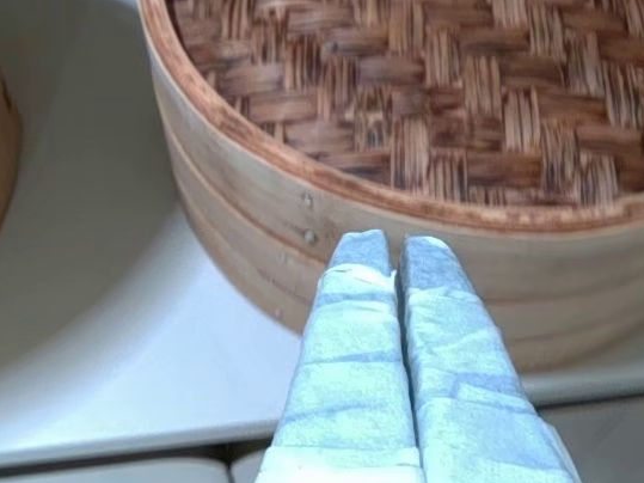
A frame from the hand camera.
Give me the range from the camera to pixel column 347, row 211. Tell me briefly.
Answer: Pixel column 347, row 211 appears at a camera distance of 24.5 cm.
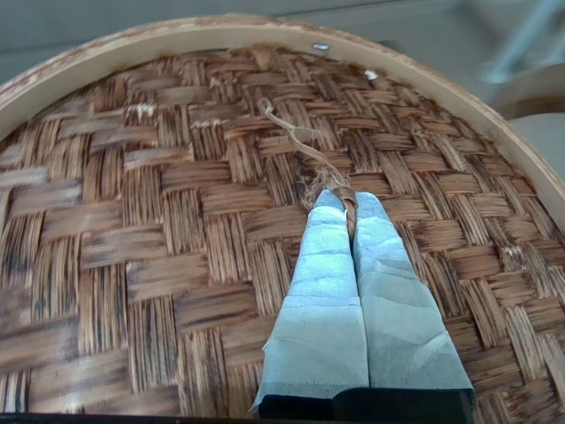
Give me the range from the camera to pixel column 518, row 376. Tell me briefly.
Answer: Pixel column 518, row 376 appears at a camera distance of 12.3 cm.
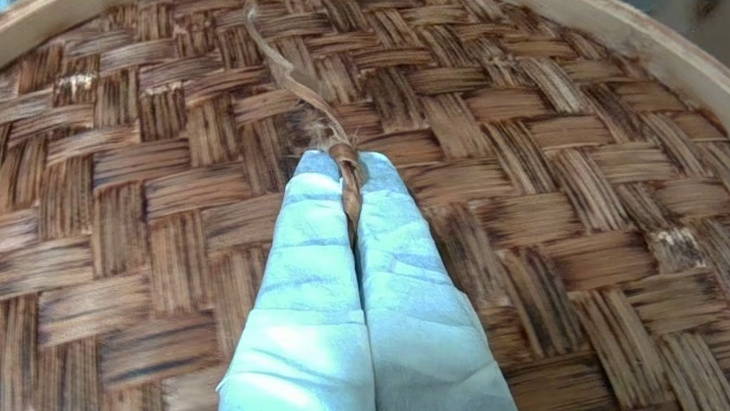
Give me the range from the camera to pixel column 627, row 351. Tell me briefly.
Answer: Pixel column 627, row 351 appears at a camera distance of 13.8 cm.
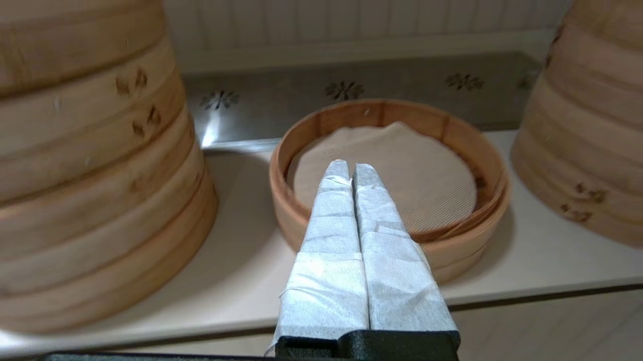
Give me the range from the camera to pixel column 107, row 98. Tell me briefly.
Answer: Pixel column 107, row 98 appears at a camera distance of 23.8 cm.
